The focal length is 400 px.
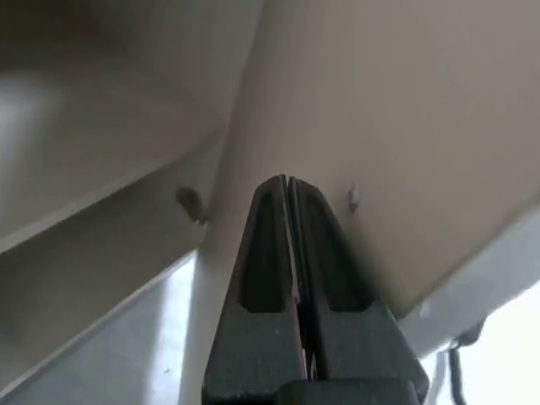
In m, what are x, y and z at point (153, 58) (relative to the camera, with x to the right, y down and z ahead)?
(-0.166, -0.203, 0.566)

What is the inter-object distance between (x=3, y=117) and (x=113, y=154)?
13.2cm

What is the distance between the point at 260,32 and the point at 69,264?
0.45 metres

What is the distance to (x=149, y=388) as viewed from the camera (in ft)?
2.32

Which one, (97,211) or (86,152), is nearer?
(86,152)

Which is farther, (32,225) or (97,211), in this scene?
(97,211)

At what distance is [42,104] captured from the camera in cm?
47.9

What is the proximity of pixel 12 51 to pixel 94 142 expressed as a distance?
21.1 cm

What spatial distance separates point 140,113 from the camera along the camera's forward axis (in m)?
0.51

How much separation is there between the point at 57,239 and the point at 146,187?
0.576 feet

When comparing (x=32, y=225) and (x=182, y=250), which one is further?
(x=182, y=250)

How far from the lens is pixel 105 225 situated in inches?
26.60

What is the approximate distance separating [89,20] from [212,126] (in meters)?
0.28

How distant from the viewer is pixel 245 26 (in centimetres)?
44.5

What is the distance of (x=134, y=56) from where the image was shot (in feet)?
1.93

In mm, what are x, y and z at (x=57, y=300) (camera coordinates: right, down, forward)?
(-313, 145, 576)

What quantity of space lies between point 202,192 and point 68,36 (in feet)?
1.00

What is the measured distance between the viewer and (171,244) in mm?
701

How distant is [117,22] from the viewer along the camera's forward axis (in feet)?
1.90

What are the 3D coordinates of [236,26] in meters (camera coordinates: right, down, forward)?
(-0.038, -0.197, 0.453)

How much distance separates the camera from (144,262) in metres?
0.66
